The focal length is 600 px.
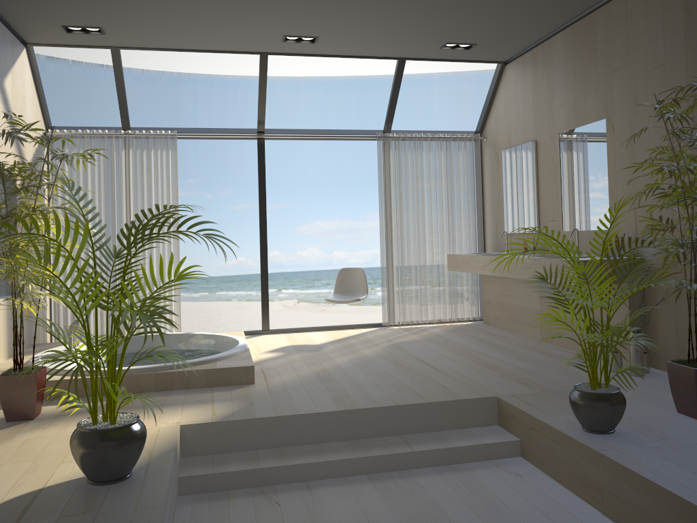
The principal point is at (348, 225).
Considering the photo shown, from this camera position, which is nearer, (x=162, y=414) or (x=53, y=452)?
(x=53, y=452)

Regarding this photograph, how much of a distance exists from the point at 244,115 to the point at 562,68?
12.3 meters

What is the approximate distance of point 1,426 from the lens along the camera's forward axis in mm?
3285

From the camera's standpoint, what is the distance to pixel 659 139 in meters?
4.12

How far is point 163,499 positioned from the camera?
229 cm

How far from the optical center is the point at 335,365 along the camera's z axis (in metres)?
4.63

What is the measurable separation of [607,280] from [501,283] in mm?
3391

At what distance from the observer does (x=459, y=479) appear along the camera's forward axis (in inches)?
120

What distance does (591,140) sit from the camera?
16.0ft

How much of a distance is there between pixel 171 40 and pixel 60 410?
323 cm

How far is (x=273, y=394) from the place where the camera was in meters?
3.80

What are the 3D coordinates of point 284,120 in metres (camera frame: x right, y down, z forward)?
(-1.76, -2.89, 16.69)

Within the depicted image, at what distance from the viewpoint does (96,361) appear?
2.41 m

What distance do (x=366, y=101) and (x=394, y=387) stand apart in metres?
13.7

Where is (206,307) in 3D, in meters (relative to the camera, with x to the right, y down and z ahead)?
(-3.79, 2.19, 16.09)

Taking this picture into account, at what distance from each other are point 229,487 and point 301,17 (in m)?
3.50

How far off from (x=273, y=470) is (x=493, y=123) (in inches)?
183

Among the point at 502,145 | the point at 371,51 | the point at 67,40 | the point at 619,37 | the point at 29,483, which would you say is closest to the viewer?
the point at 29,483

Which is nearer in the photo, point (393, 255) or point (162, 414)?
point (162, 414)

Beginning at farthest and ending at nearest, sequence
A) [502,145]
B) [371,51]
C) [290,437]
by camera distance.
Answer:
1. [502,145]
2. [371,51]
3. [290,437]

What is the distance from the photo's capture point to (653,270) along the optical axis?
4204 millimetres

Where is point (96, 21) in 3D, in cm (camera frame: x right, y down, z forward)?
(-201, -162, 479)

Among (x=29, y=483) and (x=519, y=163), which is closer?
(x=29, y=483)
